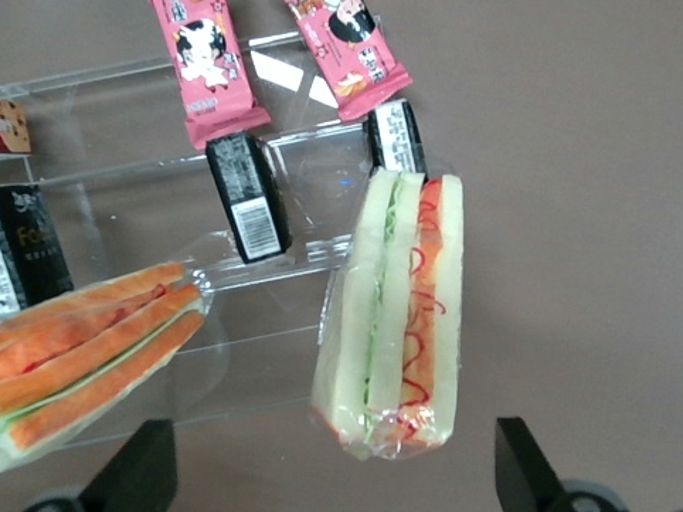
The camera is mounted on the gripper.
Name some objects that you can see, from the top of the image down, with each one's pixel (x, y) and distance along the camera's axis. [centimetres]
black box: [391, 132], 30.8 cm
black box: [248, 190], 30.9 cm
white bread sandwich: [386, 383], 21.6 cm

